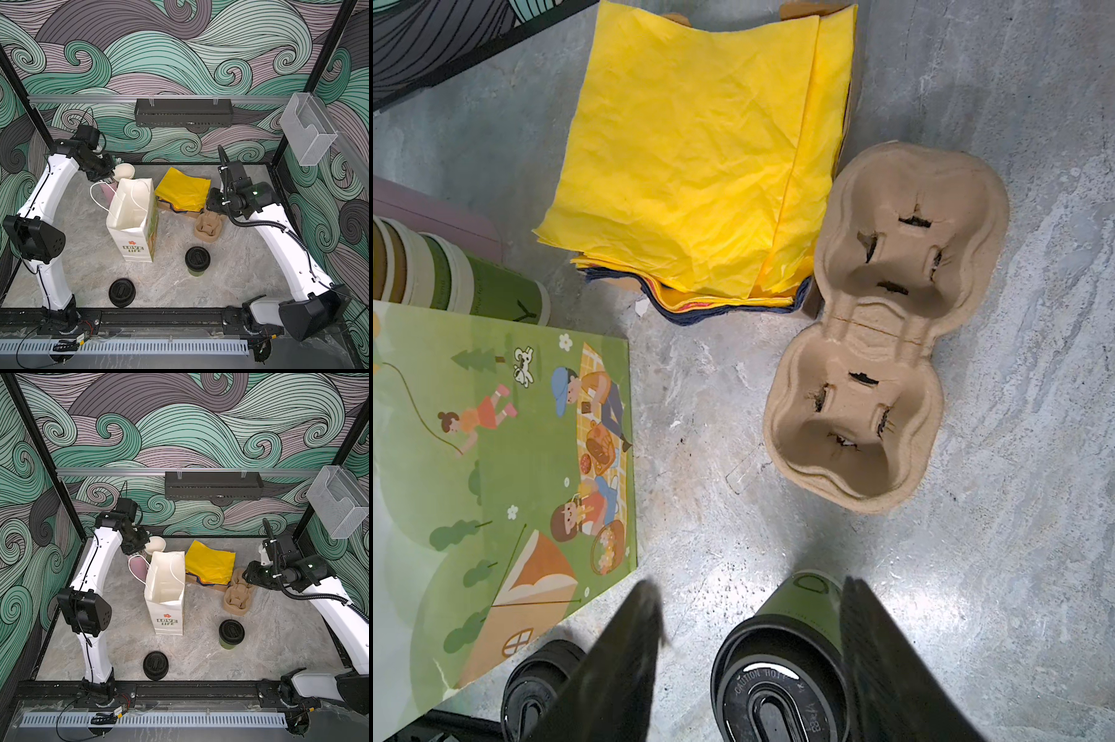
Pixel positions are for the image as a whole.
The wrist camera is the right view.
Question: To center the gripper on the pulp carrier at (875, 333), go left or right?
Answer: right

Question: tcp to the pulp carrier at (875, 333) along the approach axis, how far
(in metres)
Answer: 0.182 m

